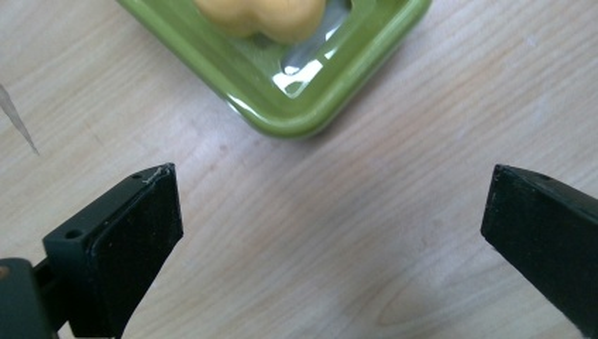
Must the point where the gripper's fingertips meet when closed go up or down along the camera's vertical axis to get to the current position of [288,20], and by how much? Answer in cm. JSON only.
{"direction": "up", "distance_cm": 5.7}

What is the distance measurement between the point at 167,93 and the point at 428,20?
0.132 metres

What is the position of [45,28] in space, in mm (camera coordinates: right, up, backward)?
(-135, 75, -161)

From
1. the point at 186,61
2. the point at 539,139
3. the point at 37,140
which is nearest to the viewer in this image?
the point at 186,61

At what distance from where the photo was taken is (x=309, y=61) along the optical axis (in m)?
0.145

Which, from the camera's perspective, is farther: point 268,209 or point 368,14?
point 268,209

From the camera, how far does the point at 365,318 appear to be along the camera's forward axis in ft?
0.527

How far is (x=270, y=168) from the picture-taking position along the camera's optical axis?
6.16 inches

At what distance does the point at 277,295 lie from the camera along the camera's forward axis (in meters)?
0.164

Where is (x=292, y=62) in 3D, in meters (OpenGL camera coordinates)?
(-0.003, 0.051, -0.146)

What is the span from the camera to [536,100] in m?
0.139

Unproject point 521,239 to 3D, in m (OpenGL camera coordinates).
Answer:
(0.058, -0.018, -0.079)

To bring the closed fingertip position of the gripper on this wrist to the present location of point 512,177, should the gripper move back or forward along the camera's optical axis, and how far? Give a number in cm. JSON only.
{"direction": "back", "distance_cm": 3.2}

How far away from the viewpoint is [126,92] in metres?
0.160

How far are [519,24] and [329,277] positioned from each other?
0.149 metres

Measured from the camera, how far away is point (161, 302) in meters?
0.172

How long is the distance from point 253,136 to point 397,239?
0.089 metres

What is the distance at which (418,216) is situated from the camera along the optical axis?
0.151 m

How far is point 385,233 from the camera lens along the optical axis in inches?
6.07

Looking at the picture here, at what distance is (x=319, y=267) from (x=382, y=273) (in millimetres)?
33

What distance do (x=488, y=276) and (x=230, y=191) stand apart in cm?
13.7

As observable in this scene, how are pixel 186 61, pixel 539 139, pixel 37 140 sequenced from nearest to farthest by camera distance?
pixel 186 61, pixel 539 139, pixel 37 140

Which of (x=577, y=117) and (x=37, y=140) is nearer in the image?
(x=577, y=117)

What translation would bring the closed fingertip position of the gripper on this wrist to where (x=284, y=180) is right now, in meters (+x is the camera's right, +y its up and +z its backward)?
(-0.018, -0.003, -0.045)

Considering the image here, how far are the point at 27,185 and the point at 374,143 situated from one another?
19.4 cm

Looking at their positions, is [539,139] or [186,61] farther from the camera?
[539,139]

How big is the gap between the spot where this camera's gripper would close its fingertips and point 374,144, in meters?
0.048
